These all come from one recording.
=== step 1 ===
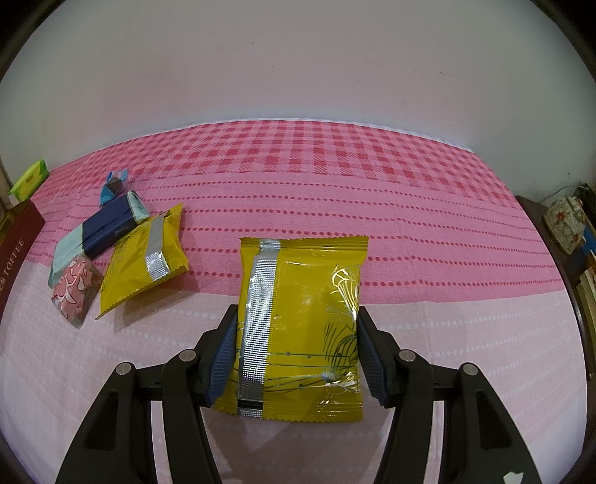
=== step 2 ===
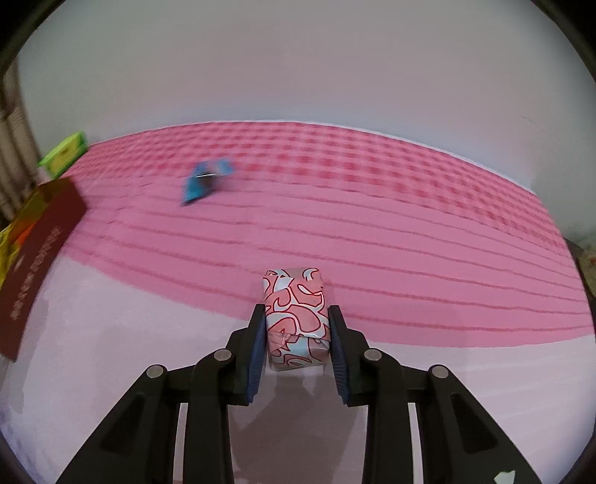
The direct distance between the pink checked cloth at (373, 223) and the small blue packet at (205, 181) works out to 15.2 cm.
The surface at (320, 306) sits 10.7 cm from the camera.
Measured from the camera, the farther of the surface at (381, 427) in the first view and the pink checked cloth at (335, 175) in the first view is the pink checked cloth at (335, 175) in the first view.
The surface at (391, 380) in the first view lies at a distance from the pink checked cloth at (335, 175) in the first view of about 19.2 cm.
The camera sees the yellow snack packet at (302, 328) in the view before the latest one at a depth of 10.0 cm.
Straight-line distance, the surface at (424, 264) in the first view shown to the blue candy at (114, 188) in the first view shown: 31.9 cm.
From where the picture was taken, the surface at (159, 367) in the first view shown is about 6.8 cm away.
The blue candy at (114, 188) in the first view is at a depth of 19.5 cm.
